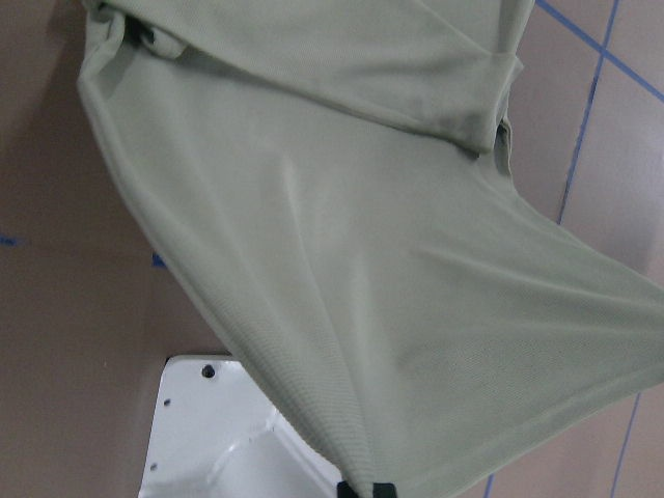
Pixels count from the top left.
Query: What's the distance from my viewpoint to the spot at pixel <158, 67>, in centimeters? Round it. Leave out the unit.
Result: 36
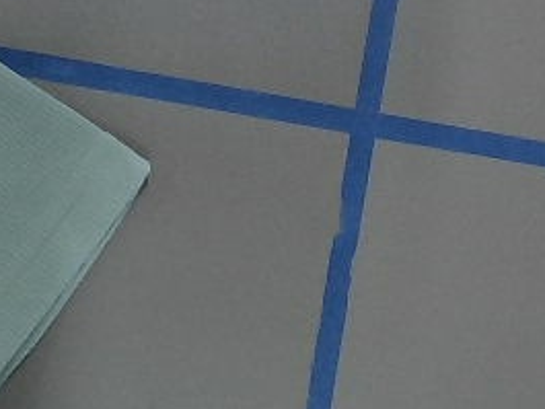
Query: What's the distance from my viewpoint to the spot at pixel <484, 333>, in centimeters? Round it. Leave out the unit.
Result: 39
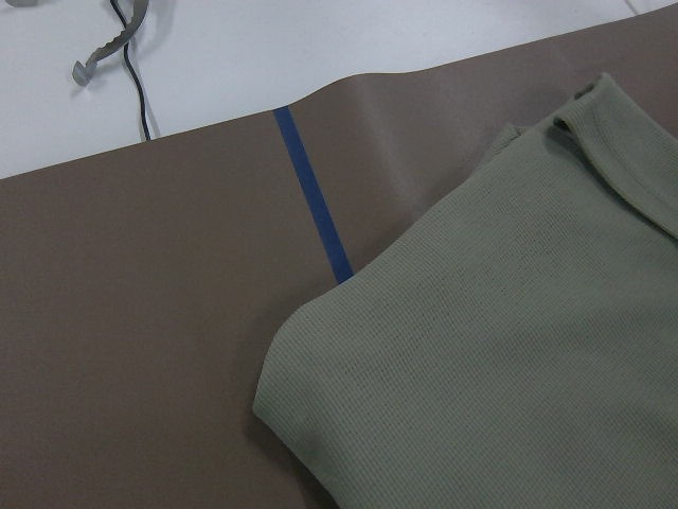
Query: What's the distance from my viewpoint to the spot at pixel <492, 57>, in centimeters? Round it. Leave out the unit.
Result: 34
